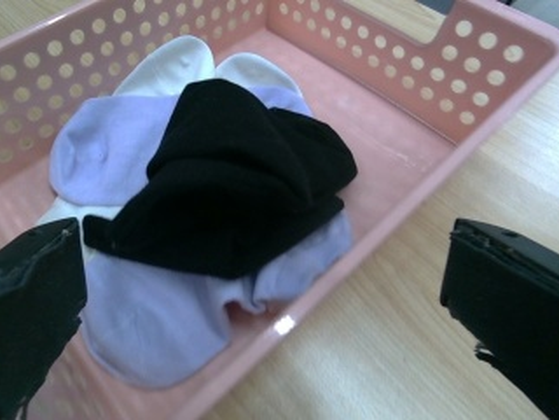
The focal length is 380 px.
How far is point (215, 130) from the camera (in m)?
0.181
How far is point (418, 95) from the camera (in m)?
0.259
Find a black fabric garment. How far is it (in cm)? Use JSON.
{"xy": [250, 167], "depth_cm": 16.9}
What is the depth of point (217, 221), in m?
0.180
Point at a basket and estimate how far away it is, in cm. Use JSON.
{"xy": [414, 98], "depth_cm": 26.2}
